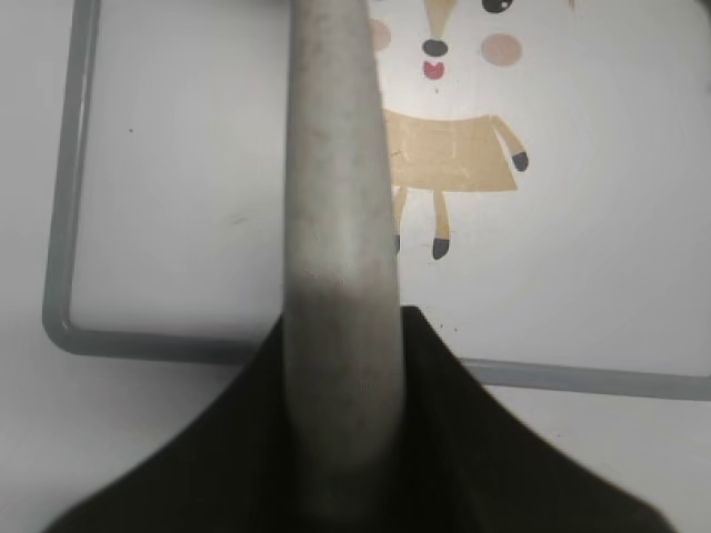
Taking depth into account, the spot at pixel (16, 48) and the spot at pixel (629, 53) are 192 mm apart.
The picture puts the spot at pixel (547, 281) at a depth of 174 mm.
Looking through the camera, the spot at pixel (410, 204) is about 172 mm away.
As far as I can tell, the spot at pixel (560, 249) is 174 mm from the camera.
